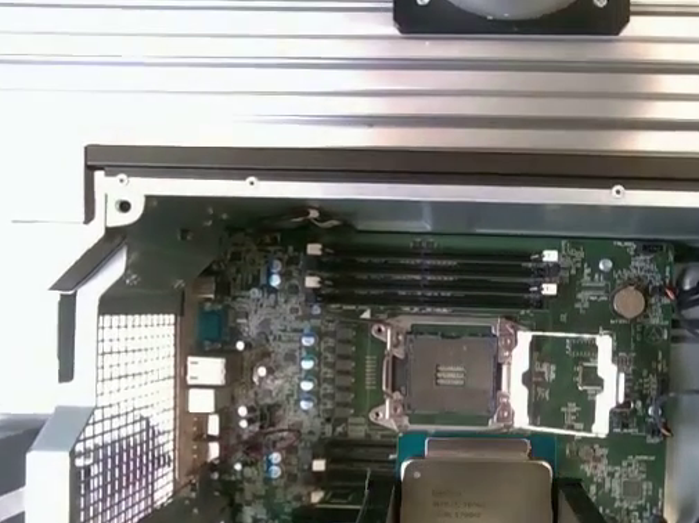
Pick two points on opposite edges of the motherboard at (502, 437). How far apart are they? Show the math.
Physical size ≈ 29.0 cm
Opposite edges: (222, 425), (665, 444)
Apparent size = √((665 - 222)² + (444 - 425)²) = 443 px
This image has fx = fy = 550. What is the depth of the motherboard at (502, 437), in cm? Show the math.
Depth = focal length × physical size / apparent size = 550 × 29.0 / 443 = 36.0 cm
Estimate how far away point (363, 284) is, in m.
0.35
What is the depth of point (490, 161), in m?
0.20
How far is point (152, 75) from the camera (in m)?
0.38
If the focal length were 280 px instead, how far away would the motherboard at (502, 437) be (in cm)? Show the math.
Depth = focal length × physical size / apparent size = 280 × 29.0 / 443 = 18.3 cm
